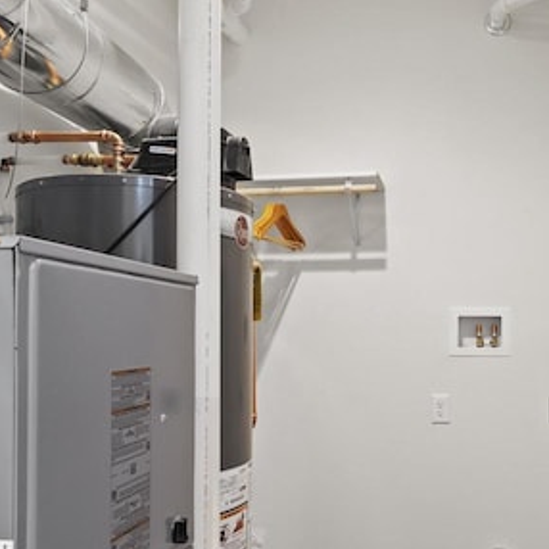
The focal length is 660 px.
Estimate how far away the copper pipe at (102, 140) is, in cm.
163.2
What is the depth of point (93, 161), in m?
1.72
